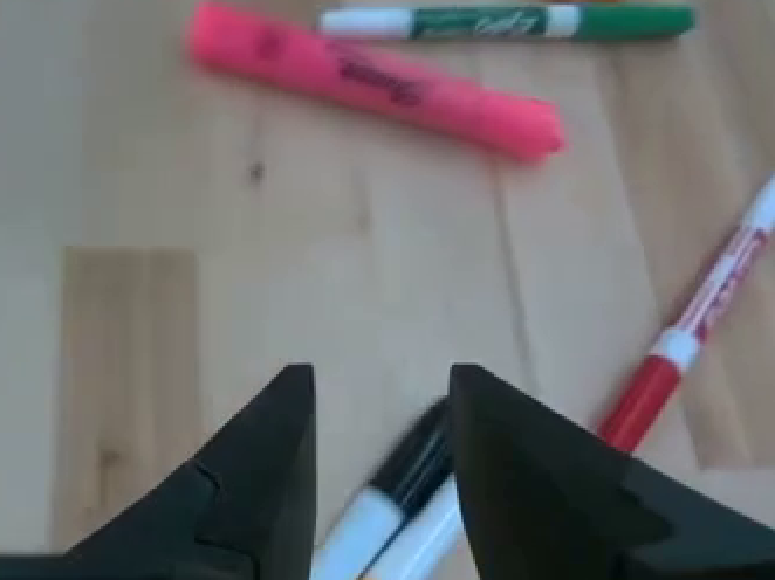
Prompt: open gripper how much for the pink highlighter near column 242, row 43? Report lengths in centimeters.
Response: 1.8 centimeters

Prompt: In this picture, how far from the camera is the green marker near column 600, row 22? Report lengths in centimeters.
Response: 26.4 centimeters

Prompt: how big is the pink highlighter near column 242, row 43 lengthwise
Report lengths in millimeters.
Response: 120 millimeters

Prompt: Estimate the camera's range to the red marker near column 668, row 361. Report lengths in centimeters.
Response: 21.6 centimeters

